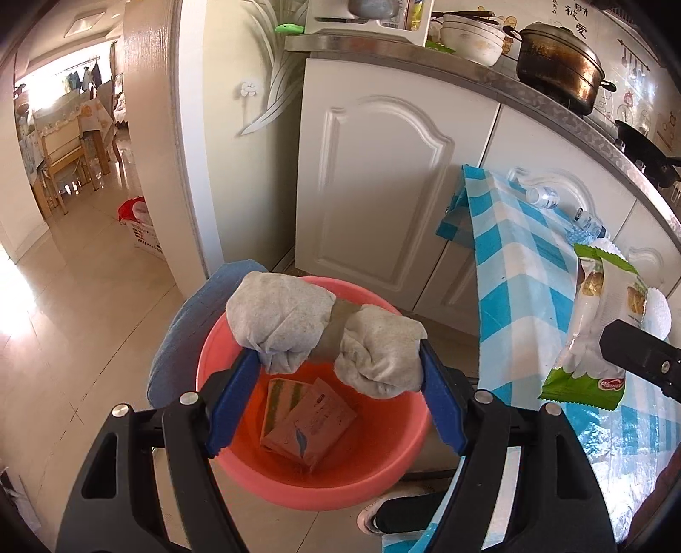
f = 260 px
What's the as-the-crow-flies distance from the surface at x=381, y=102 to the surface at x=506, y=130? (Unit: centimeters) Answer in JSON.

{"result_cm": 25.4}

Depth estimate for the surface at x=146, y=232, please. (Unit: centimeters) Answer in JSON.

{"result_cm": 87.3}

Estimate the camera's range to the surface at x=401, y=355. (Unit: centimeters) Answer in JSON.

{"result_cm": 10.0}

